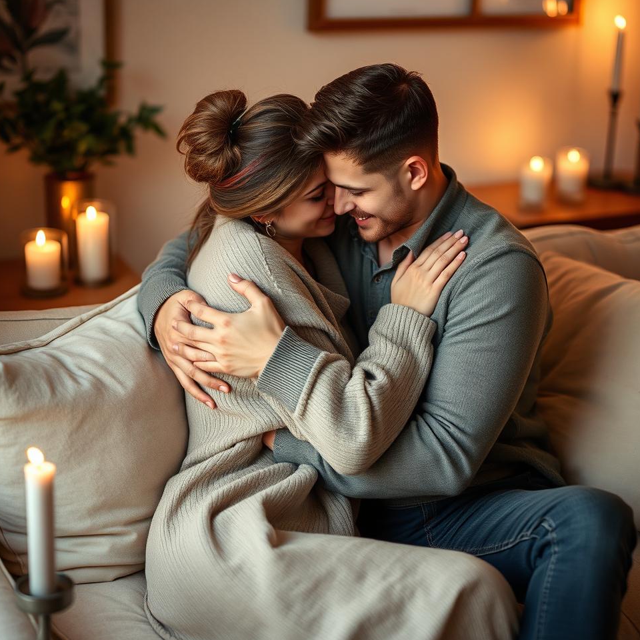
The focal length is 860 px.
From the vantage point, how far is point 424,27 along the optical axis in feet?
8.50

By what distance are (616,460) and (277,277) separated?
71 centimetres

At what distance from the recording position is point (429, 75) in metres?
2.67

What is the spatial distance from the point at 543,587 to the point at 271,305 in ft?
1.90

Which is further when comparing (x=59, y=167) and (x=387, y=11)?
(x=387, y=11)

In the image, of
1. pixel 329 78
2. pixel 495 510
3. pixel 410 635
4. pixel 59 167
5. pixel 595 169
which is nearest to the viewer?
pixel 410 635

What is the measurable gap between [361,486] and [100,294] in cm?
96

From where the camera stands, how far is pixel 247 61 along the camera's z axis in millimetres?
2394

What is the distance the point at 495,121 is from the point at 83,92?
140 centimetres

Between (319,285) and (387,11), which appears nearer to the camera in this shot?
(319,285)

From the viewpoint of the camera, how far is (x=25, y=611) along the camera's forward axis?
93 cm

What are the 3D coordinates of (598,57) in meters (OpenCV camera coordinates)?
(0.98, -0.92, 3.00)

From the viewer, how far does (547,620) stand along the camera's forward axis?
120 cm

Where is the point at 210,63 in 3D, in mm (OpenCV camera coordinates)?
(-300, -704, 2348)

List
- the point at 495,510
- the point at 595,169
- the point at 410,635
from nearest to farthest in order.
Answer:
the point at 410,635 → the point at 495,510 → the point at 595,169

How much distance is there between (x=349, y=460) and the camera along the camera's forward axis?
1.29m

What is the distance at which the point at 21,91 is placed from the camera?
2021 millimetres

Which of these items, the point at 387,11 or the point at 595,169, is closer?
the point at 387,11

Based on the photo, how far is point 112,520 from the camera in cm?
136

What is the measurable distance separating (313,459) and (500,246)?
1.52ft

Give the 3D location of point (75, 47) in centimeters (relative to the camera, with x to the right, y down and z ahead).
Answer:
(-61, -68, 215)

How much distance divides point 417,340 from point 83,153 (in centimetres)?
110

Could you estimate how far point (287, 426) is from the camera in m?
1.40
